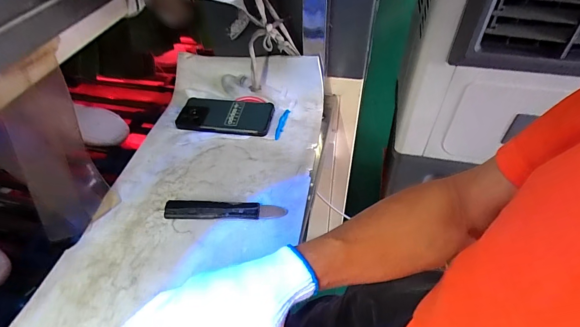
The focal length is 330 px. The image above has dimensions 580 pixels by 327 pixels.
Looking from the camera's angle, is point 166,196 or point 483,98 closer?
point 166,196

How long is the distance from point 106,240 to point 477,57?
2.273 ft

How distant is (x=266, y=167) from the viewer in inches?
20.41

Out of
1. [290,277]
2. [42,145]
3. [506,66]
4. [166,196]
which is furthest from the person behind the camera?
[506,66]

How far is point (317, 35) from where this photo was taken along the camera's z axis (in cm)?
79.7

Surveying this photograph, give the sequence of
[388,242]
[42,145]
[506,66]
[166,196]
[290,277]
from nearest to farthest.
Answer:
[290,277] < [388,242] < [42,145] < [166,196] < [506,66]

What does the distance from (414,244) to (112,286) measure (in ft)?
1.175

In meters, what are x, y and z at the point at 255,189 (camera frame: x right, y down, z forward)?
(-0.052, 0.039, 0.489)

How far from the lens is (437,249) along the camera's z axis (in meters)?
0.361

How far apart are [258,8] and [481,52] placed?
16.61 inches

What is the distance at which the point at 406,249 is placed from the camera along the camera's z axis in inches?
13.89

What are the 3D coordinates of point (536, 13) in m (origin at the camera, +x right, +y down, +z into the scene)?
(0.417, -0.253, 0.550)

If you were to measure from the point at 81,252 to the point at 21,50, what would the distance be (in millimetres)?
289

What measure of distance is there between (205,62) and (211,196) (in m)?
0.301

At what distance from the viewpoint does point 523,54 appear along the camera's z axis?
0.596m

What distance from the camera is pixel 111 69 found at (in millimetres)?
746

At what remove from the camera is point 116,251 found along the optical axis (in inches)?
16.78

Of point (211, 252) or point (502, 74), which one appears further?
point (502, 74)

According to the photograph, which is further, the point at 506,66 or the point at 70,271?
the point at 506,66

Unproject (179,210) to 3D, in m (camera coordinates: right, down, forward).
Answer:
(-0.155, 0.065, 0.455)

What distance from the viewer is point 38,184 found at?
1.310ft

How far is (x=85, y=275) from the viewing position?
0.404 metres

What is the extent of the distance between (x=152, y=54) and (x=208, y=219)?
44.6cm
